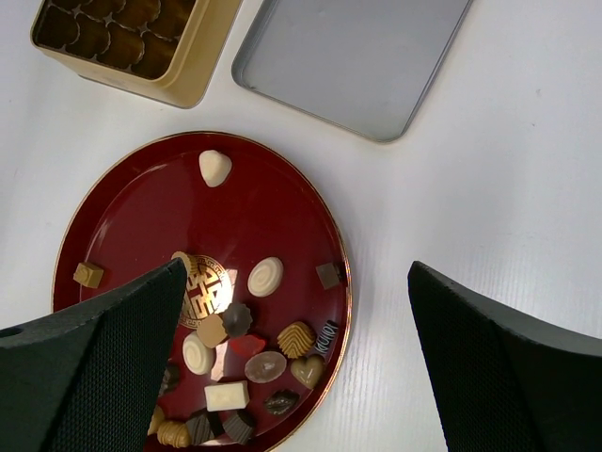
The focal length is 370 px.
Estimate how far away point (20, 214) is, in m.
0.42
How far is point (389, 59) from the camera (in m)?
0.34
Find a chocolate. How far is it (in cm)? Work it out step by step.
Position in the image: (278, 404)
Opposite edges: (268, 411), (294, 392)
Span in the image = sqrt((294 - 268)^2 + (411 - 392)^2) = 32 px
Physical span ≈ 2.7 cm
Depth = focal length * physical span / span in the image = 370 * 2.7 / 32 = 31.2 cm
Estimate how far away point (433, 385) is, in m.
0.12
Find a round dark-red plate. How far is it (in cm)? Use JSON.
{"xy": [151, 209], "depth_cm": 37.7}
